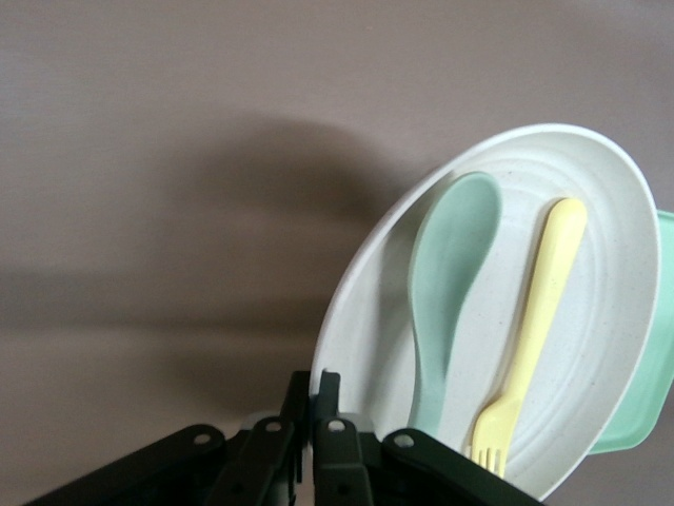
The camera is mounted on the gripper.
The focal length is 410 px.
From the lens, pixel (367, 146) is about 10.4 inches away.
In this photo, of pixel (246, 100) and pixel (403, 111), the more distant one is pixel (403, 111).
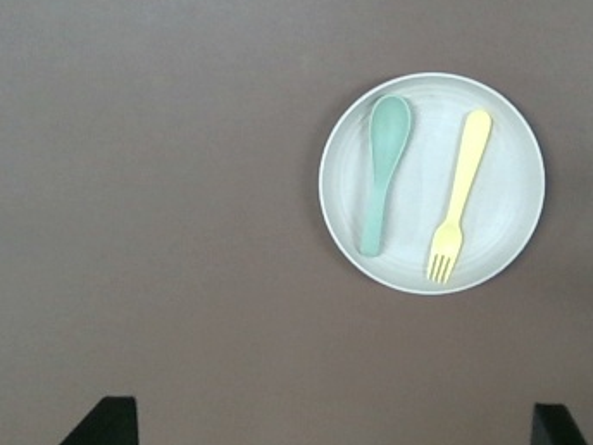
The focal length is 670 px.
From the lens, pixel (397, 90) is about 23.2 inches away.
